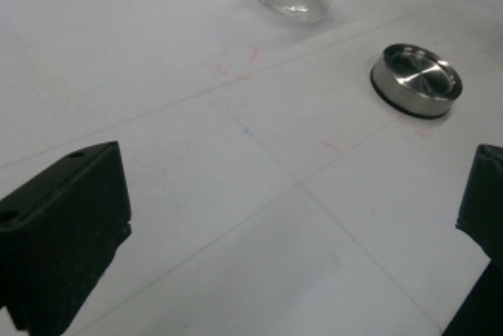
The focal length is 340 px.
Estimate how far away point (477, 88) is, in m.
0.318
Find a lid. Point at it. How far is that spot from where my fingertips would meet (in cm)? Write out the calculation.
Where the fingertips would meet: at (288, 170), depth ~ 10.8 cm
Lid: at (416, 70), depth ~ 27.4 cm
Forward = object depth - fingertip depth = 27.4 - 10.8 = 16.6 cm
Right of the fingertips ~ 11.3 cm
Down from the fingertips ~ -9.0 cm
Distance = sqrt(forward**2 + right**2 + down**2) = sqrt(16.6**2 + 11.3**2 + (-9.0)**2) = 22.0 cm
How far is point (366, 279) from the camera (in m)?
0.177
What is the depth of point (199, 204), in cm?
17.9
